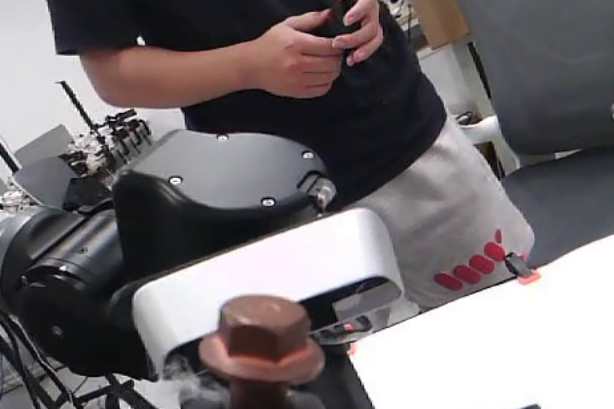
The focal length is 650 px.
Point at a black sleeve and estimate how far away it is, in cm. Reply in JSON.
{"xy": [92, 12], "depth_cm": 83.3}
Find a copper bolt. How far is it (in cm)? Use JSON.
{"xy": [259, 351], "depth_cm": 10.1}
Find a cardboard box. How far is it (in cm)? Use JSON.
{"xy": [433, 3], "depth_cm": 202.5}
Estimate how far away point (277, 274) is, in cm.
17.1
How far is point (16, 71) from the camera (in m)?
4.34
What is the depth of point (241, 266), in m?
0.17
